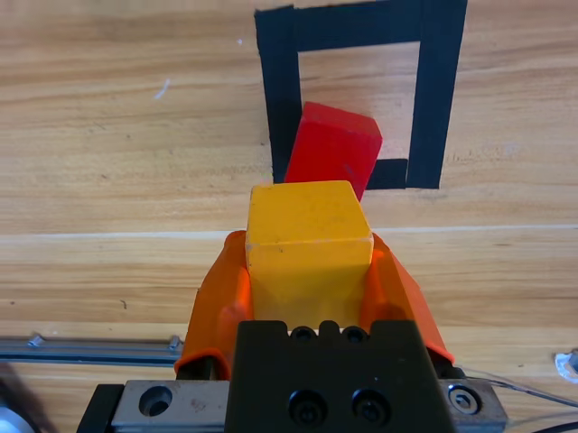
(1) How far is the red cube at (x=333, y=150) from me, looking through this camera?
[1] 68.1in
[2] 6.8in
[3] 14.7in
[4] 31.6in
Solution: 2
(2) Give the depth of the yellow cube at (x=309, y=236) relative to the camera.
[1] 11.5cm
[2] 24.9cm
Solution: 1
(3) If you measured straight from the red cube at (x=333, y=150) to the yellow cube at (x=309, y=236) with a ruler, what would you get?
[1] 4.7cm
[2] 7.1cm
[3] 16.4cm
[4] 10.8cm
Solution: 2
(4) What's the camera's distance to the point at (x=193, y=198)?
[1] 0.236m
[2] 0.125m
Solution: 1
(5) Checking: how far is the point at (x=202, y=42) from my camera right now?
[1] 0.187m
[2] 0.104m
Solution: 1
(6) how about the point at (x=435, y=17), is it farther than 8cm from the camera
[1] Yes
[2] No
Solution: 1
